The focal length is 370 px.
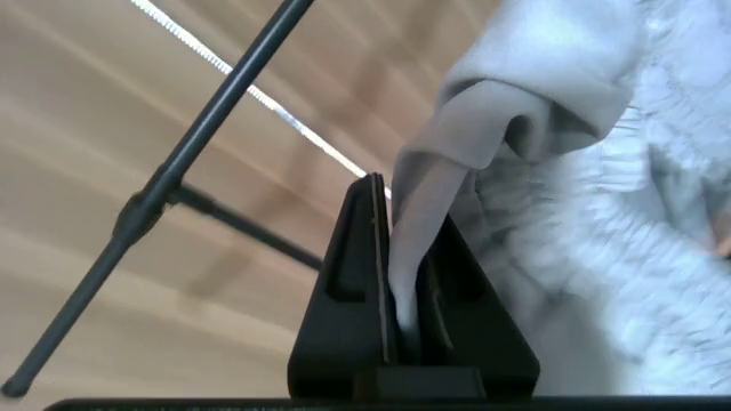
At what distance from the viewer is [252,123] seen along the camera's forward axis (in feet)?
2.030

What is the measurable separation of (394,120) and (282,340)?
54.7 centimetres

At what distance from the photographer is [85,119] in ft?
1.725

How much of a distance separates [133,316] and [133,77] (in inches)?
16.51

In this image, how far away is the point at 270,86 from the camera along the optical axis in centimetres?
60.4

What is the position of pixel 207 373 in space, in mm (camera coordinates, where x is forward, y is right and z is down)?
(796, -331, 363)

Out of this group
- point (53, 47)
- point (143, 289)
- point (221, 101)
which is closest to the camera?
point (221, 101)

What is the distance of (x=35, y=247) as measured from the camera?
0.562 metres

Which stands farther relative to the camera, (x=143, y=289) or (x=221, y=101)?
(x=143, y=289)

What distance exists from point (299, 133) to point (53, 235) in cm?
41.4

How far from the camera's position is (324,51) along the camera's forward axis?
2.067 ft

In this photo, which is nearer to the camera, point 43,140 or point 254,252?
point 43,140

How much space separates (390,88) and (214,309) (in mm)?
554

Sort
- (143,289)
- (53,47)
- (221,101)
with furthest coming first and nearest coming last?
(143,289) > (53,47) > (221,101)

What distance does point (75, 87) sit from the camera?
50.6 centimetres

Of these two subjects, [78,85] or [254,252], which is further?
[254,252]

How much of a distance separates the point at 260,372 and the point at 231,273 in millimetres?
297

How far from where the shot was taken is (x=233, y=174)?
2.154 feet

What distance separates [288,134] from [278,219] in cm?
17.5

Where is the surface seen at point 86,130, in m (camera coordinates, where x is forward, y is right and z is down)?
(0.531, -0.395, -0.107)

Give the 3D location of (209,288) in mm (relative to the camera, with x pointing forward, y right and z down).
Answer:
(712, -291, 159)

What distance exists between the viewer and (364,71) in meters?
0.678

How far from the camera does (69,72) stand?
0.495 metres
